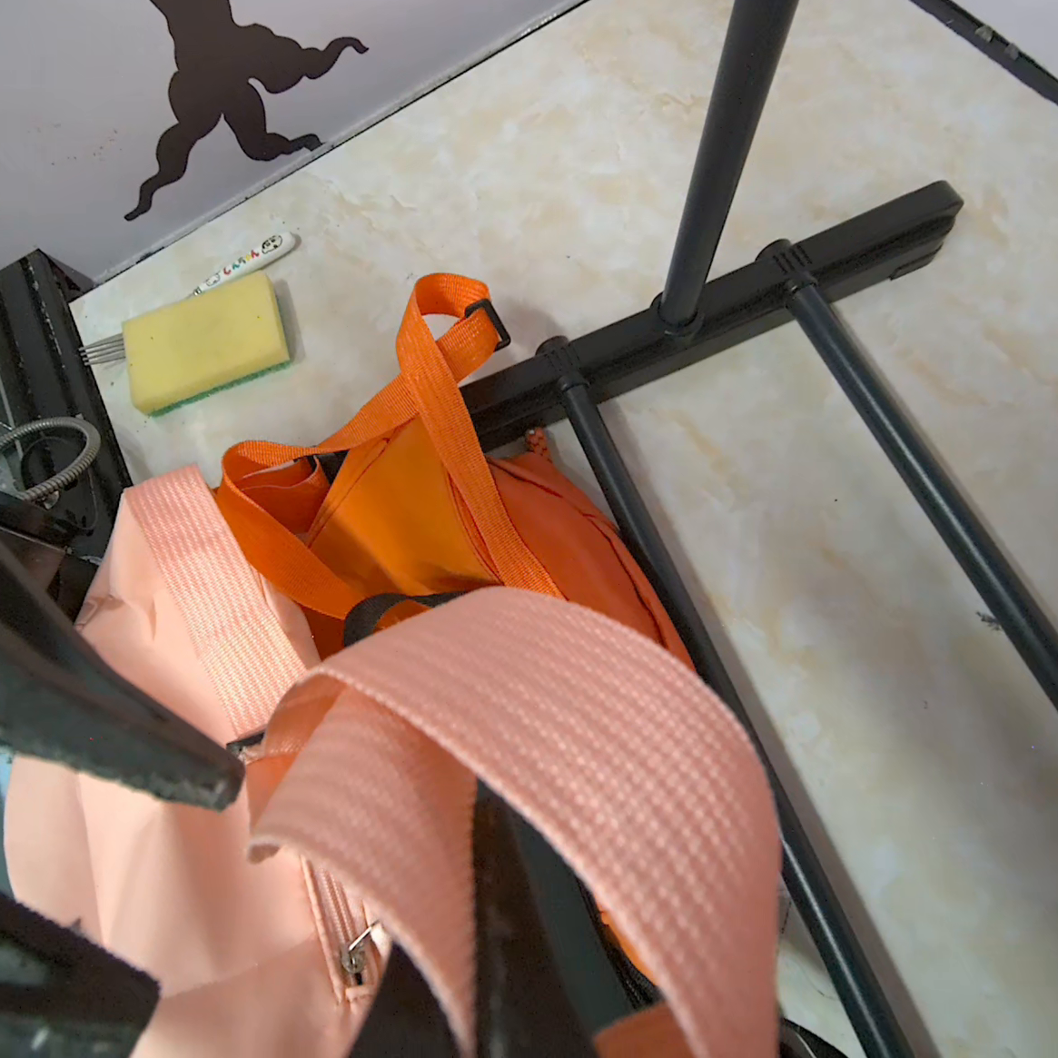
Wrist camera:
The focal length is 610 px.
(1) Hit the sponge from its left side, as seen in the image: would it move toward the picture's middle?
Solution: yes
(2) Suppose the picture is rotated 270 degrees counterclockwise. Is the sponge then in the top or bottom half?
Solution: top
